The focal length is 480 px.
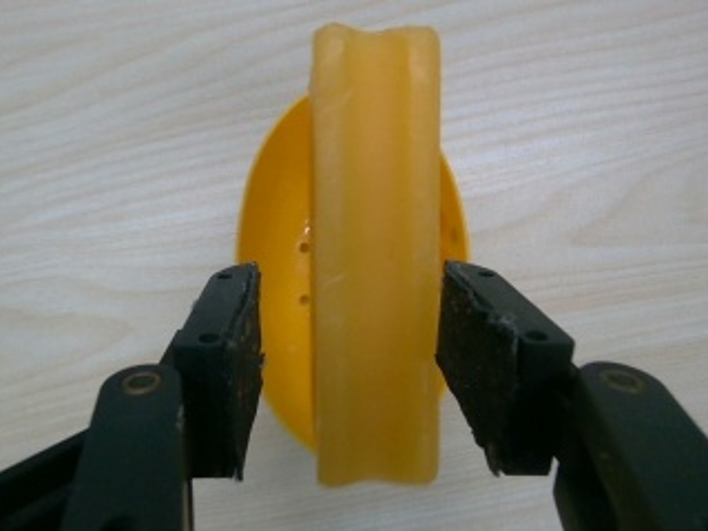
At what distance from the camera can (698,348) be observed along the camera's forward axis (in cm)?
22.7

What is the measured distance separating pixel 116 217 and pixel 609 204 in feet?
0.744

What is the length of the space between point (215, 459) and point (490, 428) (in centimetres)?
4.5

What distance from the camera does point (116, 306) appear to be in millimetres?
205

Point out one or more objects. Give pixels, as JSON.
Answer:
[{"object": "thick upright band", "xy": [377, 222]}]

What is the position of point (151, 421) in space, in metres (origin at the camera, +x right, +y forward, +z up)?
(-0.026, 0.059, -0.020)

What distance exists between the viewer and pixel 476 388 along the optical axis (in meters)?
0.088

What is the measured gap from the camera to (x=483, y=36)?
0.237 m

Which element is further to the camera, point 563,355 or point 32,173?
point 32,173

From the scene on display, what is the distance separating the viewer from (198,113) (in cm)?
21.9

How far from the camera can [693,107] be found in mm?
242

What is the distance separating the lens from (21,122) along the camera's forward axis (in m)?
0.211

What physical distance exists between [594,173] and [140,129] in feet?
0.697

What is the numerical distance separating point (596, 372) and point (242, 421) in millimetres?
55

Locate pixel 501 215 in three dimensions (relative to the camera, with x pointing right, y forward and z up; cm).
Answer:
(6.7, 22.6, 2.3)

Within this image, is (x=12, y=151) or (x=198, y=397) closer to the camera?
(x=198, y=397)

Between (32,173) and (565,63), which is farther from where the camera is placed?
(565,63)

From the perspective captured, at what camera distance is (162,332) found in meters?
0.205
